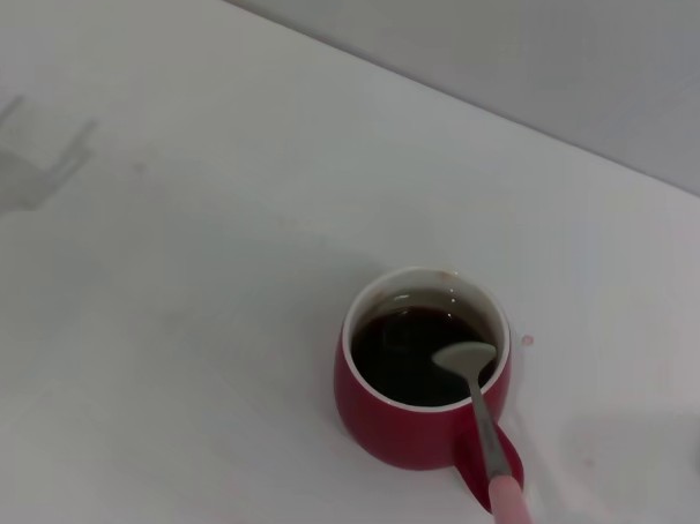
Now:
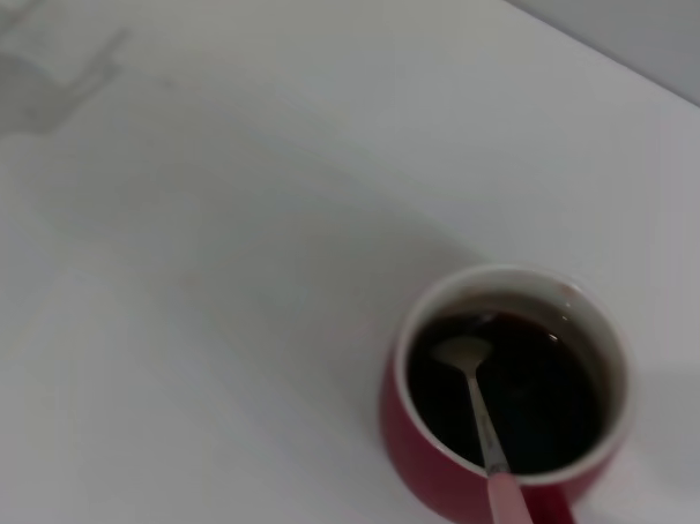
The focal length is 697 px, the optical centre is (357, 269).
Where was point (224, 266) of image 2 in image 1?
[196, 300]
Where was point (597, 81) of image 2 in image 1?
[469, 135]
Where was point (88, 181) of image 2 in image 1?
[76, 246]
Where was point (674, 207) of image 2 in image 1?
[533, 223]
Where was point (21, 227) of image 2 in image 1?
[24, 288]
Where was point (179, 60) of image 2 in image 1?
[141, 145]
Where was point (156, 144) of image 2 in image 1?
[129, 212]
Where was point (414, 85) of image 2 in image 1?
[331, 150]
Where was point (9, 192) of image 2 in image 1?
[11, 261]
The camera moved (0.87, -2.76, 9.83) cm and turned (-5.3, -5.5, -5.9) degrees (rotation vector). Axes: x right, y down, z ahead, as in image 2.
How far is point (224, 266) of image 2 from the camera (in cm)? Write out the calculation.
Same point in image 1: (196, 300)
Lens distortion: small
Without the rotation = (196, 300) rotated by (5.3, 5.5, 5.9) degrees = (266, 223)
Shift in y = 223 - 266 = -43 px
Pixels from centre = 223 - 269 = -46 px
Depth = (focal length * move down - pixels from centre * move ahead) / shift = (697 * (-2.76) - (-46) * 9.83) / (-43) = (-1923.72 - (-452.18)) / (-43) = -1471.54 / (-43) = 34.2 cm
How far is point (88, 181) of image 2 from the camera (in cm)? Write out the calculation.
Same point in image 1: (76, 246)
Lens distortion: small
Without the rotation = (76, 246) rotated by (5.3, 5.5, 5.9) degrees = (156, 158)
Shift in x = 156 - 88 = 68 px
Pixels from centre = 156 - 357 = -201 px
Depth = (focal length * move right - pixels from centre * move ahead) / shift = (697 * 0.87 - (-201) * 9.83) / 68 = (606.39 - (-1975.83)) / 68 = 2582.22 / 68 = 38.0 cm
